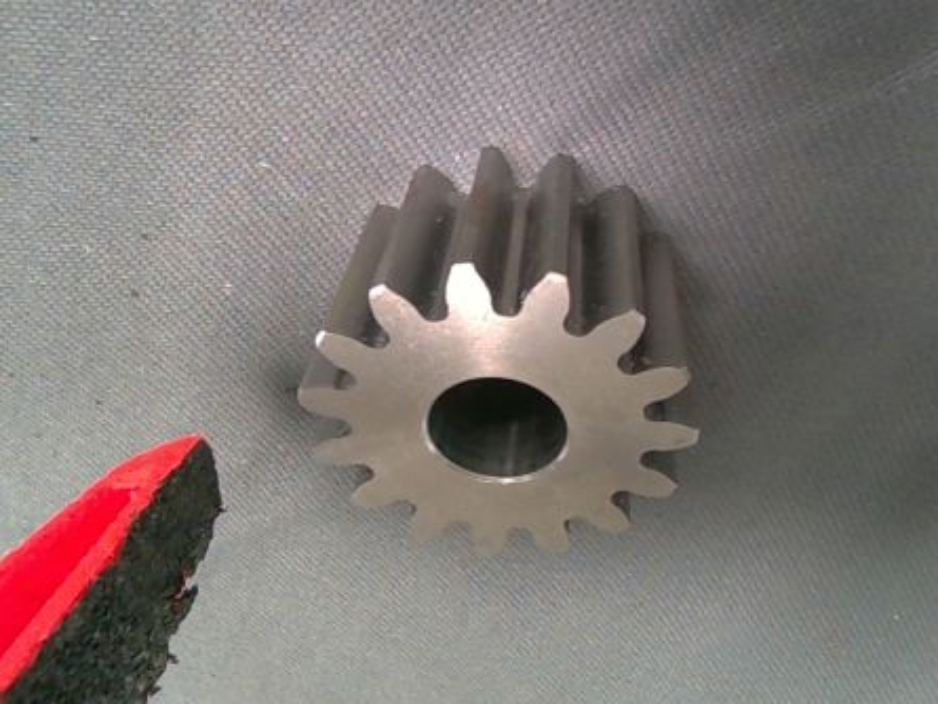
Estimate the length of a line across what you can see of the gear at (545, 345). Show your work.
Real size ≈ 3.9 cm
Edge pixels: (304, 379), (679, 327)
Size in the image = √((679 - 304)² + (379 - 327)²) = 379 px
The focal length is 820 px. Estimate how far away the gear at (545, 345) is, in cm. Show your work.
Depth = focal length · real size / size in the image = 820 · 3.9 / 379 = 8.4 cm
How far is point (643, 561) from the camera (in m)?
0.13
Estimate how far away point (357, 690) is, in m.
0.16
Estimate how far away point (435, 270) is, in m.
0.08
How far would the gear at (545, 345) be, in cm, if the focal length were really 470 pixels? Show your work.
Depth = focal length · real size / size in the image = 470 · 3.9 / 379 = 4.8 cm
